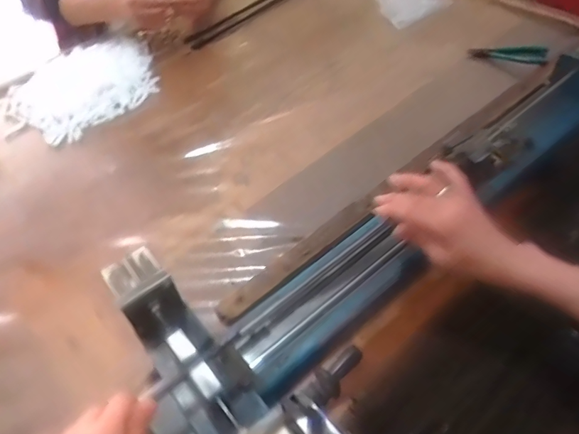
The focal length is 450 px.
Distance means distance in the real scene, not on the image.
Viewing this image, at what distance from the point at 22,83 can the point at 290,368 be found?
2.838 feet

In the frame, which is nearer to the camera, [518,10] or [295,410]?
[295,410]

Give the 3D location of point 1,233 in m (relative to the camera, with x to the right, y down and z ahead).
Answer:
(-0.444, 0.025, 0.697)

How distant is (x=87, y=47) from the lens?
1006 millimetres

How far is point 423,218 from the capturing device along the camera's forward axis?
1.482 feet

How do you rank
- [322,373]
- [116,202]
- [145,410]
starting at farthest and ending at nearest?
[116,202] > [322,373] > [145,410]

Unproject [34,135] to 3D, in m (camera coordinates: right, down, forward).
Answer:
(-0.473, -0.151, 0.838)

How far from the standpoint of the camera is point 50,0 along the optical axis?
1.001 metres

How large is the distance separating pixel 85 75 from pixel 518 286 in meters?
0.881

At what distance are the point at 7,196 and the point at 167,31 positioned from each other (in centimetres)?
52.6

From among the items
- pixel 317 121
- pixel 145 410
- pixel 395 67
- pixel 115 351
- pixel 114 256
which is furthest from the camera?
pixel 395 67

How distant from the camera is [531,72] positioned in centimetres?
84.2

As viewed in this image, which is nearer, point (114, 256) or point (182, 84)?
point (114, 256)

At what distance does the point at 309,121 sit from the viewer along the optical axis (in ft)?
2.742

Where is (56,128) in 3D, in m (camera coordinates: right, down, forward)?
(-0.435, -0.164, 0.844)

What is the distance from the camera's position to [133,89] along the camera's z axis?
897mm

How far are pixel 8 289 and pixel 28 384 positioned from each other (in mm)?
168

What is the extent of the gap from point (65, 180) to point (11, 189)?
9.3 centimetres

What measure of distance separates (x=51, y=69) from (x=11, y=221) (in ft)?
1.340

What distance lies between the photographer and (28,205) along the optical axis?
725mm

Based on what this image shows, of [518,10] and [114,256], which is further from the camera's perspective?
[518,10]

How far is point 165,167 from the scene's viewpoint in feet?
2.569

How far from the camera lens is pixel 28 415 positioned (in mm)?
502
